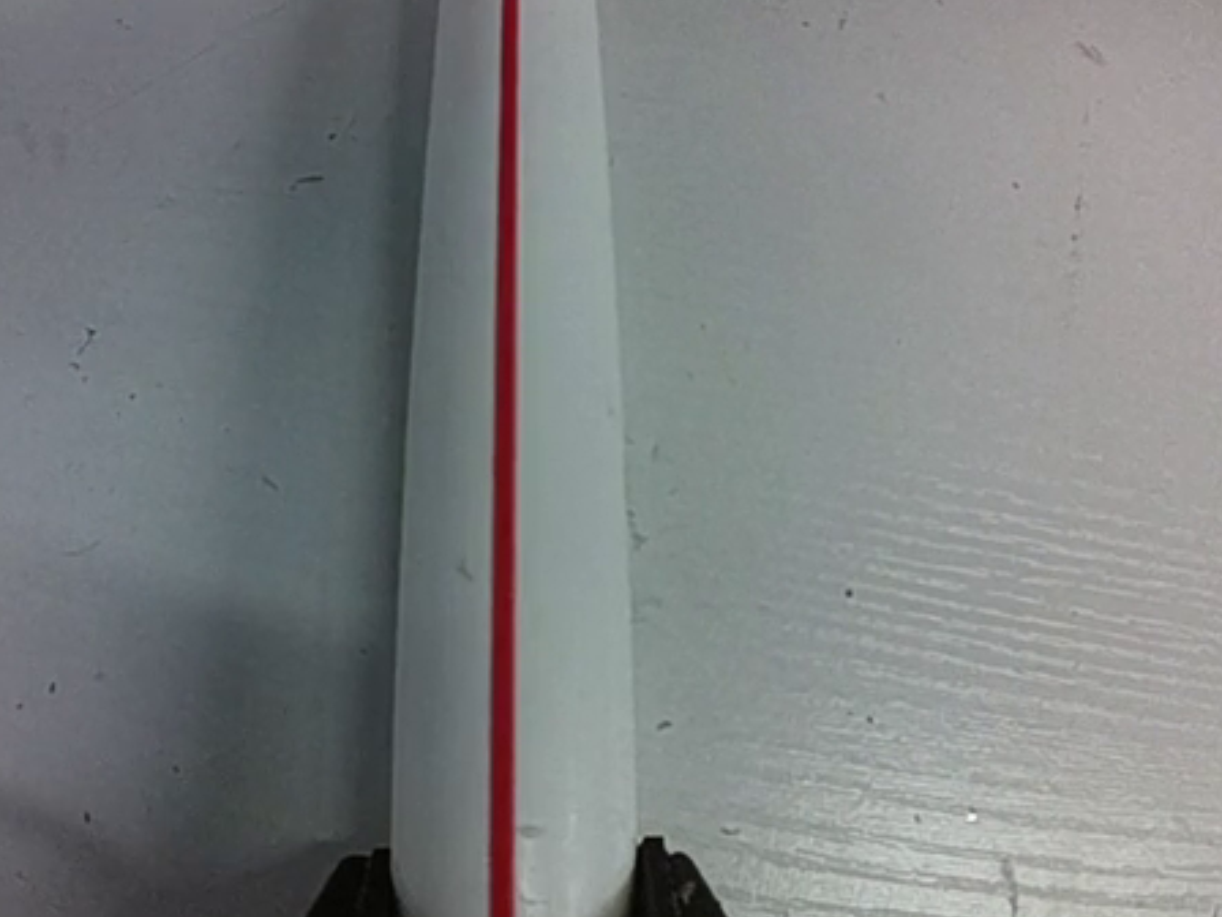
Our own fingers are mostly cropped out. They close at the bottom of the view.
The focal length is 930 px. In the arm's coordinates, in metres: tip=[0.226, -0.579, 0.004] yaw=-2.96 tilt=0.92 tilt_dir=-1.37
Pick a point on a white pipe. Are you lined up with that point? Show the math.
White pipe: pixel (568, 831)
Where the gripper would land, going straight down: (528, 887)
Gap right in the picture ≈ 0.004 m
Gap up in the picture ≈ 0.006 m
Picture right, in the arm's axes = (cos(yaw), sin(yaw)) = (cos(-2.96), sin(-2.96)) = (-0.984, -0.181)
Picture up, in the arm's axes = (-sin(yaw), cos(yaw)) = (0.181, -0.984)
Move = gap right × picture right + gap up × picture up = 0.004 × (-0.984, -0.181) + 0.006 × (0.181, -0.984) = (-0.003, -0.007) m
Target = tip + move = (0.226, -0.579) + (-0.003, -0.007) = (0.223, -0.586) m
Distance to move = √((-0.003)² + (-0.007)²) = 0.008 m
Lined up (within 0.02 m)? 0.008 < 0.02, so yes
